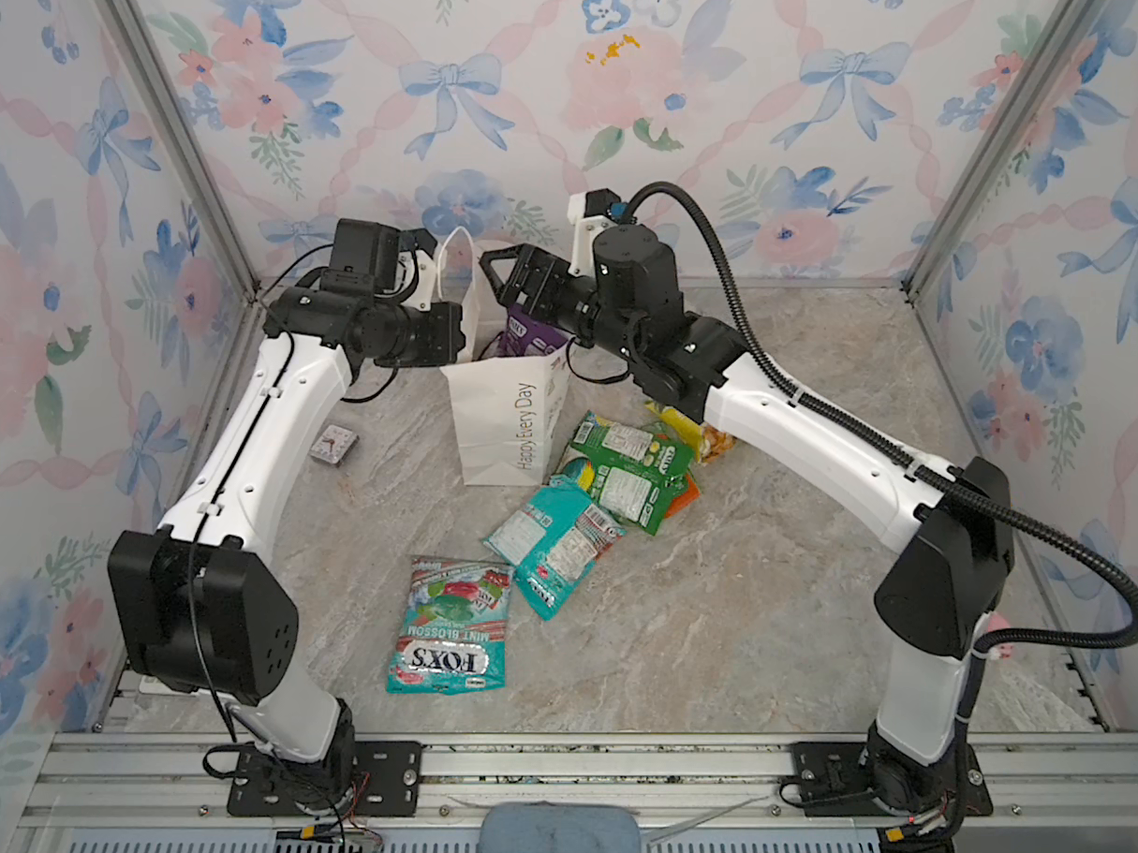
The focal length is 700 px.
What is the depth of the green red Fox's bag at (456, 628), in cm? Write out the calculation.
Endpoints: (400, 624), (511, 631)
Real size ≈ 13.4 cm
Size in the image = √((511 - 400)² + (631 - 624)²) = 111 px
Depth = focal length · real size / size in the image = 700 · 13.4 / 111 = 84.5 cm
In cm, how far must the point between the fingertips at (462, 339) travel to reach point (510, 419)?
11.4
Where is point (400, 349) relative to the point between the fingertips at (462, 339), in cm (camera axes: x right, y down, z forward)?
-4.6, 1.3, -13.6
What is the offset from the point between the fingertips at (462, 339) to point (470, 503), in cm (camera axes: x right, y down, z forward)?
-0.4, 22.3, 13.6
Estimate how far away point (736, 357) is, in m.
0.58
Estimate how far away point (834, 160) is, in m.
1.10
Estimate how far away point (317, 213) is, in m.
1.16
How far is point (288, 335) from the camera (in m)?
0.55
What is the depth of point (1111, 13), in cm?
85.6
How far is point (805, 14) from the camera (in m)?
0.92
